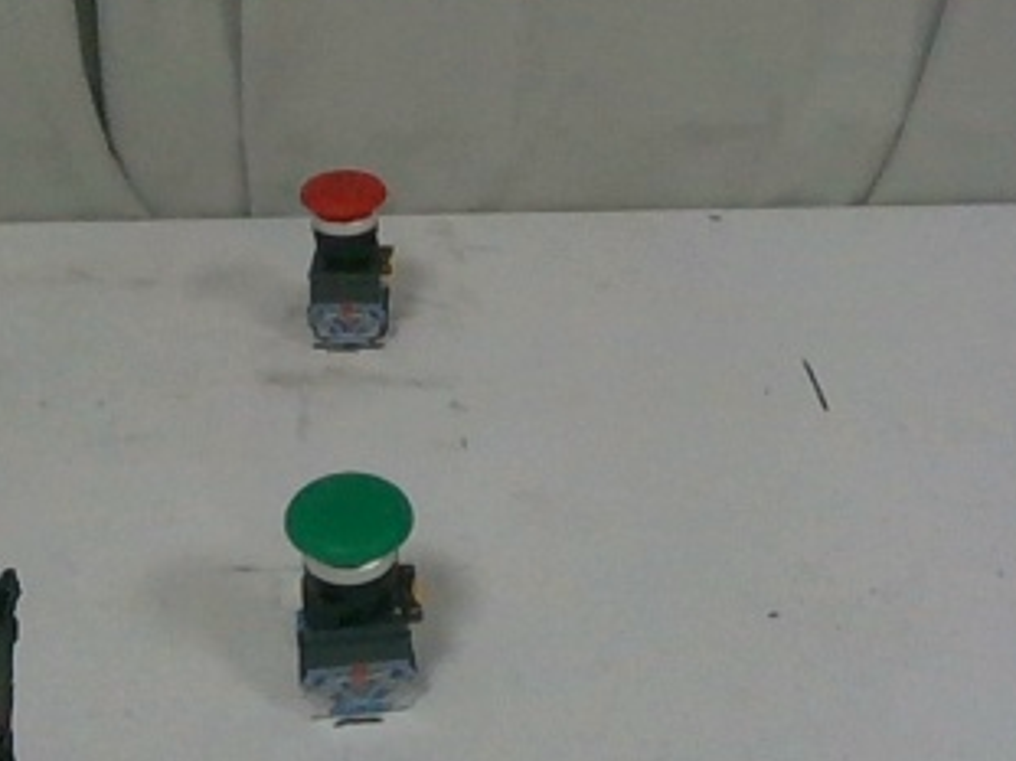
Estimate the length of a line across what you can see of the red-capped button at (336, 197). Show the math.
True size: about 3.7 cm
Endpoints: (302, 197), (387, 197)
Apparent size = 387 - 302 = 85 px
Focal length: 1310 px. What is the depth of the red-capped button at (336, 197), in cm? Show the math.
Distance from the camera = focal length * true size / apparent size = 1310 * 3.7 / 85 = 57.0 cm
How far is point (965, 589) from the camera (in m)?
0.463
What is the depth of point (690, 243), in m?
0.676
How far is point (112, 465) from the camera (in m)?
0.536
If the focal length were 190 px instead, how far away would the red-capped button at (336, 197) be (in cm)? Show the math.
Distance from the camera = focal length * true size / apparent size = 190 * 3.7 / 85 = 8.3 cm
